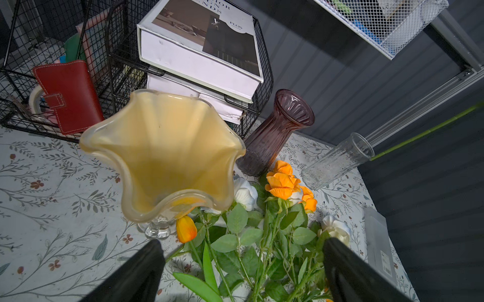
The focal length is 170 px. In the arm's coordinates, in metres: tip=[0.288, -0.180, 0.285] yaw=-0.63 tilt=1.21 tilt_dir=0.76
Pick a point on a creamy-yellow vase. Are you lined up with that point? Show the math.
Creamy-yellow vase: pixel (161, 146)
Going straight down, the gripper lands at: (174, 284)
Error right in the picture ≈ -0.071 m
Error up in the picture ≈ 0.131 m
Picture right, in the arm's axes = (cos(yaw), sin(yaw)) = (cos(-0.63), sin(-0.63)) = (0.808, -0.589)
Picture up, in the arm's axes = (-sin(yaw), cos(yaw)) = (0.589, 0.808)
Move = error right × picture right + error up × picture up = -0.071 × (0.808, -0.589) + 0.131 × (0.589, 0.808) = (0.020, 0.148) m
New position = tip + move = (0.288, -0.180) + (0.020, 0.148) = (0.308, -0.032) m
Length of the move = √(0.020² + 0.148²) = 0.149 m
Lined up (within 0.02 m)? 0.149 ≥ 0.02, so no
